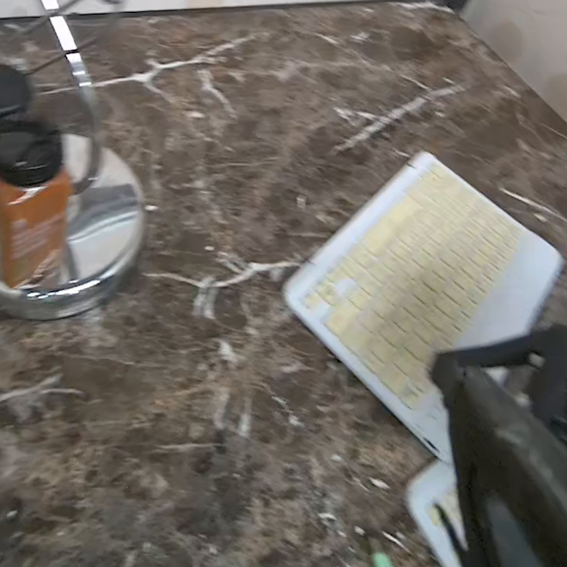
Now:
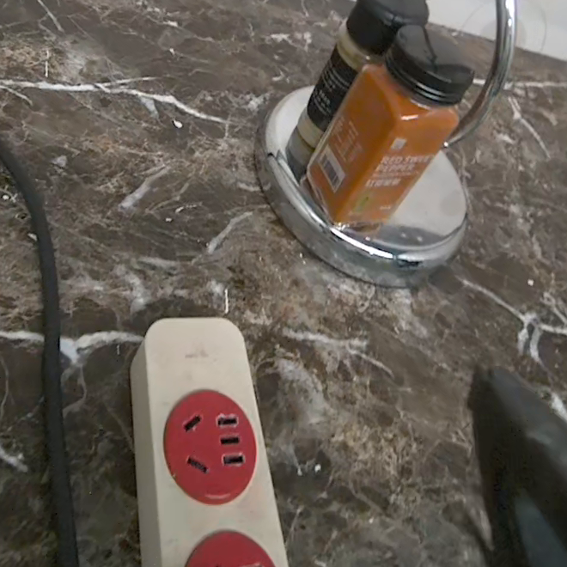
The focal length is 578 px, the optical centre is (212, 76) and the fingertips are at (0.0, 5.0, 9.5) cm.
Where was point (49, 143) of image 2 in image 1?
out of view
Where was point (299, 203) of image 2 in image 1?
out of view
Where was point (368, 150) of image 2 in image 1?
[3, 233]
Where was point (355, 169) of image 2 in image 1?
[3, 247]
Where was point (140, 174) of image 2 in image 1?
out of view
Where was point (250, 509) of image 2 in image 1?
out of view
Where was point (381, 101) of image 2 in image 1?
out of view
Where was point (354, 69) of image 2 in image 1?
out of view
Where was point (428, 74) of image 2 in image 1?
[15, 166]
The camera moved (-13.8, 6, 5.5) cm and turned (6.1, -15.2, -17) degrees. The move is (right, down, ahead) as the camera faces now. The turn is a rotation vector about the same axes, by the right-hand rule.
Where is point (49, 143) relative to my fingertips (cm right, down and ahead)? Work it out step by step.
Match in image 1: out of view, so can't triangulate
Depth ≈ 34.3 cm
Right of the camera ≈ -9.7 cm
Down from the camera ≈ 3.7 cm
From the fingertips = (right, down, depth) - fingertips = (-9.7, 3.7, 34.3) - (0.0, 5.0, 9.5) = (-9.7, -1.3, 24.8) cm
Between the fingers? no
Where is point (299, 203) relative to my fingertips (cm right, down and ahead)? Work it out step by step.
Match in image 1: out of view, so can't triangulate
Depth ≈ 34.5 cm
Right of the camera ≈ 5.2 cm
Down from the camera ≈ 7.1 cm
From the fingertips = (right, down, depth) - fingertips = (5.2, 7.1, 34.5) - (0.0, 5.0, 9.5) = (5.2, 2.1, 25.0) cm
Between the fingers? no
